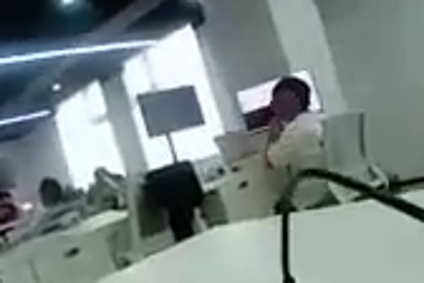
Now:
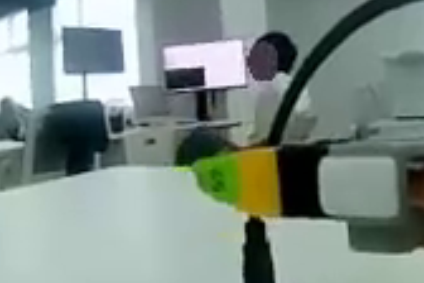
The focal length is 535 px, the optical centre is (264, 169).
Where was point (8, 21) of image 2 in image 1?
[83, 95]
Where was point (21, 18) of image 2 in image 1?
[94, 90]
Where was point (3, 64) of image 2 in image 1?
[87, 136]
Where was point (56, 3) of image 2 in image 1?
[125, 69]
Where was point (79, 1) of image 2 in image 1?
[146, 63]
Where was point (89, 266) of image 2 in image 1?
out of view
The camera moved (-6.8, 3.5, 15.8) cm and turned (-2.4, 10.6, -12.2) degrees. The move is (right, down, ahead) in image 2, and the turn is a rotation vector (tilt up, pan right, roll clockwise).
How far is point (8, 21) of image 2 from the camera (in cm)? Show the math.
In image 1: (83, 95)
Lens distortion: too large to triangulate
Estimated depth: about 566.6 cm
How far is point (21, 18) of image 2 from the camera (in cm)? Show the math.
In image 1: (94, 90)
Lens distortion: too large to triangulate
Estimated depth: about 562.1 cm
